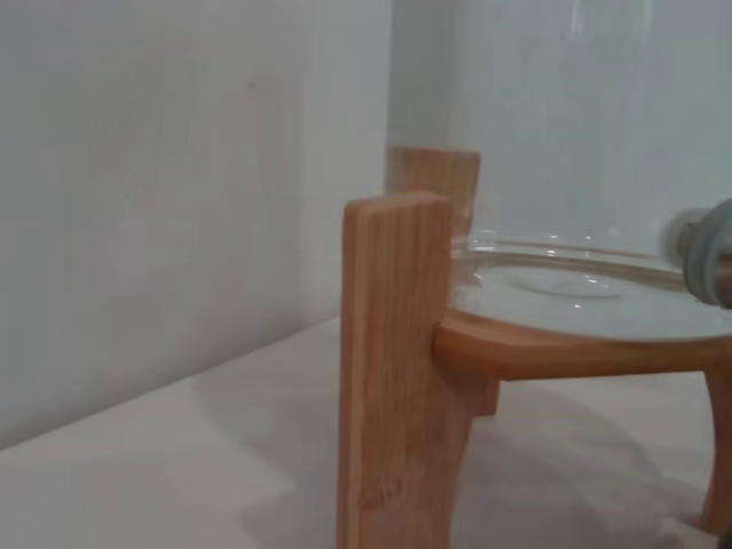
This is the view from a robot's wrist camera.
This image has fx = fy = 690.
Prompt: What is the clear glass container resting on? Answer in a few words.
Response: A wooden stand

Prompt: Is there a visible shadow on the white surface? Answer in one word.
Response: Yes

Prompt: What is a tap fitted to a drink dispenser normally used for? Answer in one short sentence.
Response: It is used to pour out the liquid held inside.

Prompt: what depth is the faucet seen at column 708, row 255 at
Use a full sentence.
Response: The picture puts the faucet seen at column 708, row 255 at a depth of 196 millimeters.

